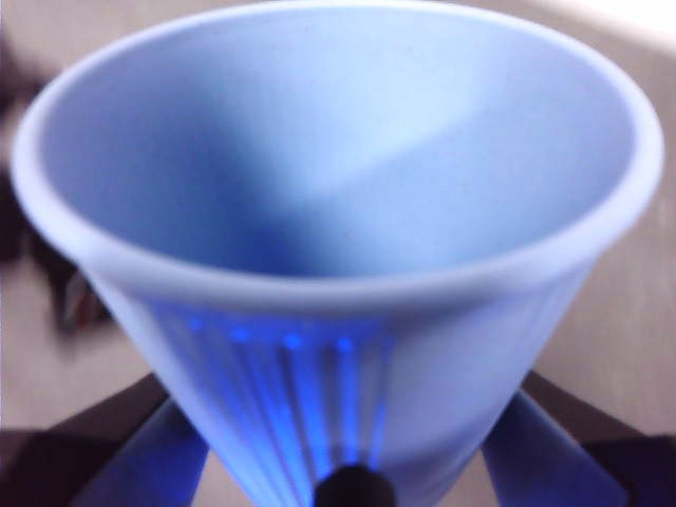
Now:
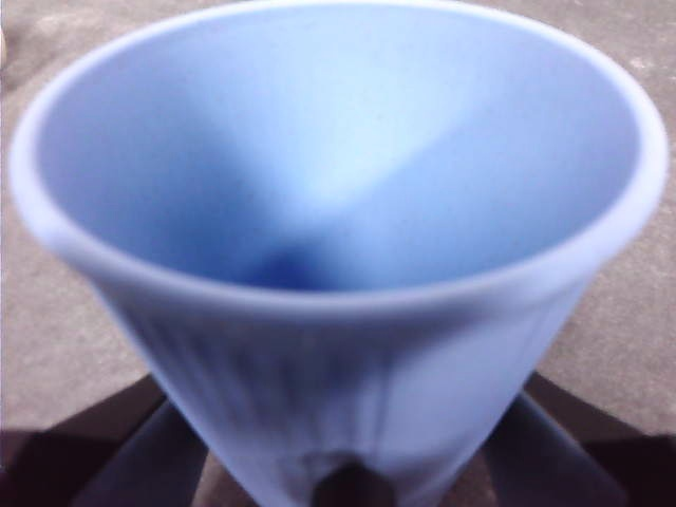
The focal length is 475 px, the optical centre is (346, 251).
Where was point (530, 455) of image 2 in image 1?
on the gripper
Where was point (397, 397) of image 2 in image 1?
moved
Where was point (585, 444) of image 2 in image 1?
on the gripper
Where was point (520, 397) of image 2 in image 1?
on the gripper
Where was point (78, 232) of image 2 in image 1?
moved
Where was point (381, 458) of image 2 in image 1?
moved
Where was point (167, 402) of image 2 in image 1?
on the gripper
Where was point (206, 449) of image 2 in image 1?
on the gripper
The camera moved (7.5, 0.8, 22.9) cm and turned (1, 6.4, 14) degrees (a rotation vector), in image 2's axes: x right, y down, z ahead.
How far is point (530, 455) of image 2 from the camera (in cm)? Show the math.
In image 1: it moves with the camera, so can't triangulate
Depth by eye ≈ 9.3 cm
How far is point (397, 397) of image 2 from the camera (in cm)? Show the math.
In image 1: it moved, so can't triangulate
Depth by eye ≈ 5.8 cm
